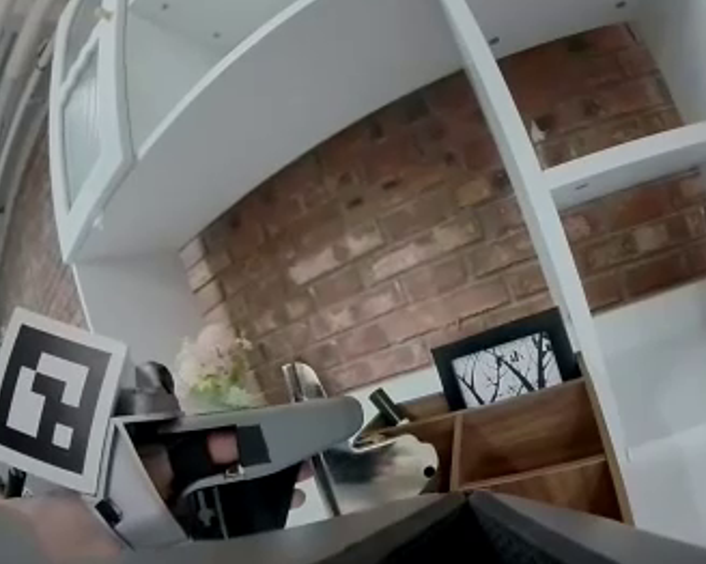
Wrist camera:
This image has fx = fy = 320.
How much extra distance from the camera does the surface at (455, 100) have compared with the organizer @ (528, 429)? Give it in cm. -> 33.8 cm.
